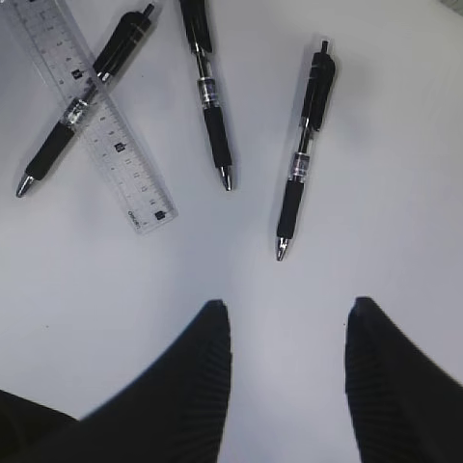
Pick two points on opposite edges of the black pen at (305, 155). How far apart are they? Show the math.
Actual span ≈ 14.4 cm
Opposite edges: (284, 257), (328, 44)
Span in the image = √((328 − 284)² + (257 − 44)²) = 217 px
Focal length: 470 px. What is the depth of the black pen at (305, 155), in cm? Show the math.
Distance = focal length × actual span ÷ span in the image = 470 × 14.4 ÷ 217 = 31.2 cm
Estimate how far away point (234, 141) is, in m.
0.31
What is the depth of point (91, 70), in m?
0.30
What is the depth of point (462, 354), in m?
0.33
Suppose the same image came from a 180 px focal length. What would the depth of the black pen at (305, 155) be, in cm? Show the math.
Distance = focal length × actual span ÷ span in the image = 180 × 14.4 ÷ 217 = 11.9 cm
